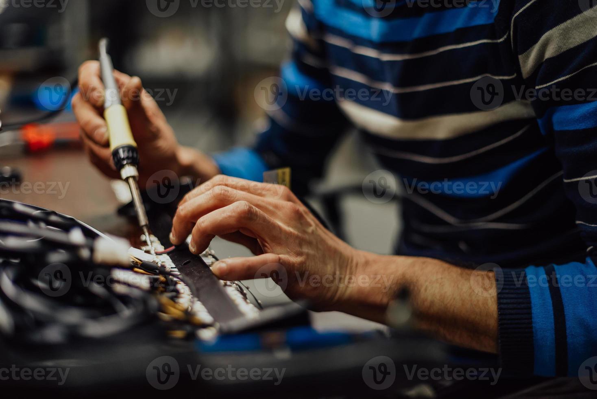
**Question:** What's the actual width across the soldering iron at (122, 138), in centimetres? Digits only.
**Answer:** 2.0

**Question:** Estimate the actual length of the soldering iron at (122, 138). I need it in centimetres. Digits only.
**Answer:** 20.0

